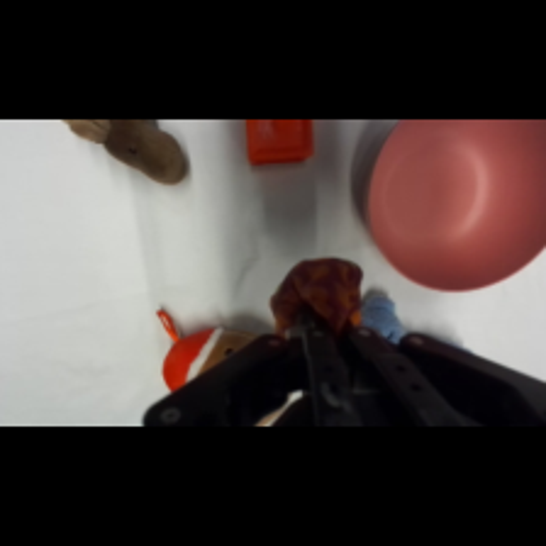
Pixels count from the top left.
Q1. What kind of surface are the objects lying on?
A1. They are lying on a plain white surface.

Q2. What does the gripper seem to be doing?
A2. Picking up or holding a dark reddish-orange object

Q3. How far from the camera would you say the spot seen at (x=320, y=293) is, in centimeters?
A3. 13.6 centimeters

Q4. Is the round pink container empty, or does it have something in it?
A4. The part of it in view looks empty.

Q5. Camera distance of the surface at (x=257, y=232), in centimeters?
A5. 31.3 centimeters

